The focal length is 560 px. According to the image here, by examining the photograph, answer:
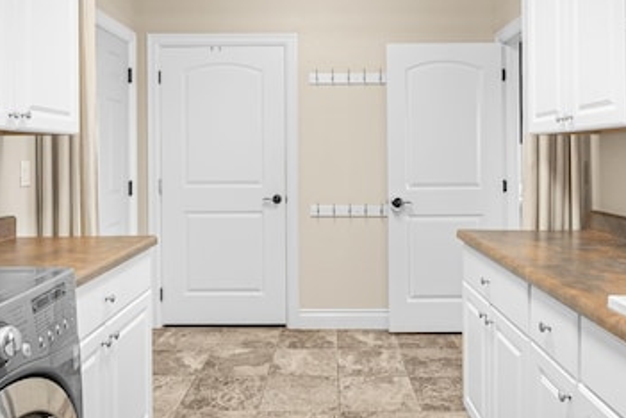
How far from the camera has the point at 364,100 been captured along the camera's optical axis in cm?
395

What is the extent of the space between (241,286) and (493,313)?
2.32 metres

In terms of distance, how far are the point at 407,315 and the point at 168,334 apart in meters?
1.67

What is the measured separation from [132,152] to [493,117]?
255cm

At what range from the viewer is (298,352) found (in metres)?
3.62

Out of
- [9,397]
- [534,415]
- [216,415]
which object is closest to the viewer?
[9,397]

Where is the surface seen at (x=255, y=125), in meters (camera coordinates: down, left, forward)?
(-0.60, 0.41, 4.00)

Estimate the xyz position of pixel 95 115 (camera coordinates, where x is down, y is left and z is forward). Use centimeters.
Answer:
(-45, 102, 265)

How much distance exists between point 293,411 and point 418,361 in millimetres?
976

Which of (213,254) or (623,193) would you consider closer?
(623,193)

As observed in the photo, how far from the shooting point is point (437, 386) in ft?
10.1

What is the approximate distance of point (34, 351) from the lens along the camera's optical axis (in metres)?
1.17

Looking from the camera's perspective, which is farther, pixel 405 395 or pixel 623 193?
pixel 405 395

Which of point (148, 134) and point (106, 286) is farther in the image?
point (148, 134)

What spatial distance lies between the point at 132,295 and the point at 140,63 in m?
2.30

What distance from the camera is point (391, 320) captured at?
397 centimetres

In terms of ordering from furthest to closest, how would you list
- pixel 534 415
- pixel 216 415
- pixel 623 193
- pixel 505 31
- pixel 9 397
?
pixel 505 31 → pixel 216 415 → pixel 623 193 → pixel 534 415 → pixel 9 397

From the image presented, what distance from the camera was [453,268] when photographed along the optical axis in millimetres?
3932

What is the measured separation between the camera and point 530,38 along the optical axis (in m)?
2.42

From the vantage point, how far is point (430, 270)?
156 inches

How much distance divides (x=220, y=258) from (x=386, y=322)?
1280 mm

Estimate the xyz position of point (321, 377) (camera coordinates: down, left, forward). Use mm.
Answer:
(939, -55, 3221)

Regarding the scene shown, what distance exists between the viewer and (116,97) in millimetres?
3833
